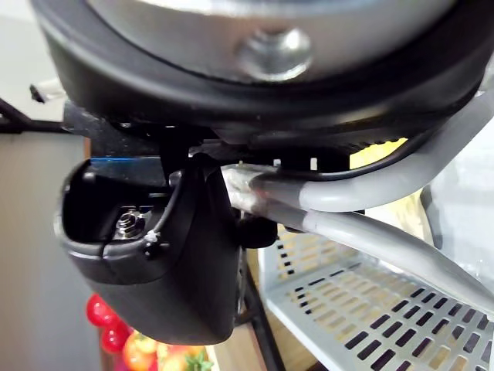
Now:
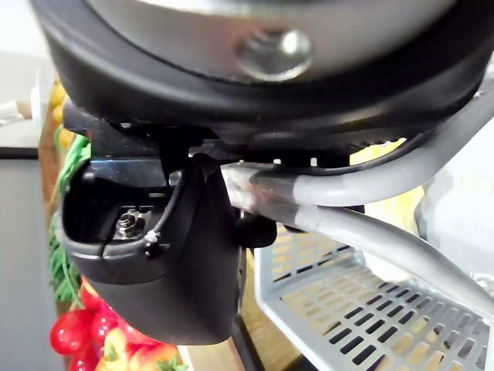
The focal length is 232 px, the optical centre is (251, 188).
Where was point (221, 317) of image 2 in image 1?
on the gripper
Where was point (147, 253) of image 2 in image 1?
on the gripper
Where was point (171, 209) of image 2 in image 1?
on the gripper
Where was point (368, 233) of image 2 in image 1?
moved
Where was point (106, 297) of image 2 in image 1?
on the gripper
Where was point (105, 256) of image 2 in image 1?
on the gripper
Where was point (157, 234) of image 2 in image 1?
on the gripper
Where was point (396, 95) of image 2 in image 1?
on the gripper
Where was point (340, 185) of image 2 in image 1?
moved
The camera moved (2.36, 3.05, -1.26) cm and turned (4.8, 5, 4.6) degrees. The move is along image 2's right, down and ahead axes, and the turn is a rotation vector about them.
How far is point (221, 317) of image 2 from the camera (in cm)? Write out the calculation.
Match in image 1: it moves with the camera, so can't triangulate
Depth by eye ≈ 7.9 cm
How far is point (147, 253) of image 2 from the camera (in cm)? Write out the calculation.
Match in image 1: it moves with the camera, so can't triangulate
Depth by eye ≈ 5.1 cm
